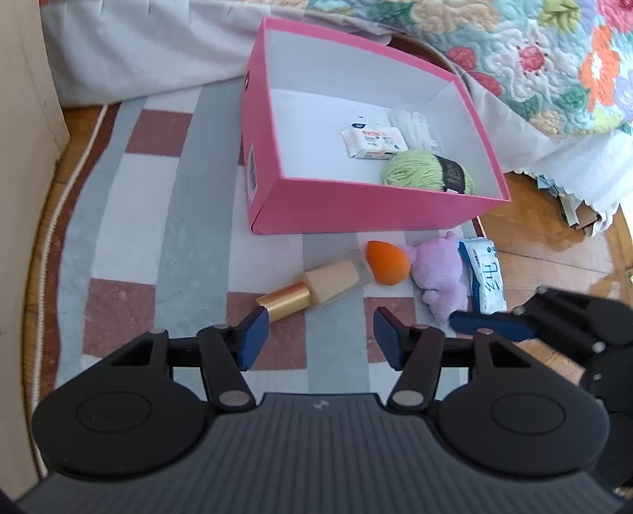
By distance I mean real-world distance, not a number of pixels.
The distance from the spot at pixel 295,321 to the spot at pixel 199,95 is 0.294 m.
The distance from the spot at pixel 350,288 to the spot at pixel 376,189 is 0.096 m.
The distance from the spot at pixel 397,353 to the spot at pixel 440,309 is 0.235 m.
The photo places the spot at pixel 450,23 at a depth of 0.271 m.
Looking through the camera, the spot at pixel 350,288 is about 0.268 m away.
